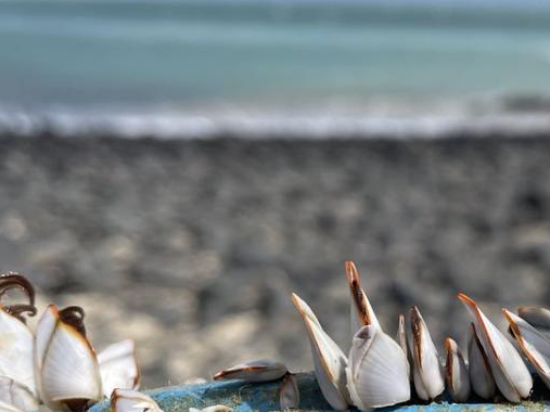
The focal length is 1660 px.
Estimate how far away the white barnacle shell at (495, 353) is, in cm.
33.7
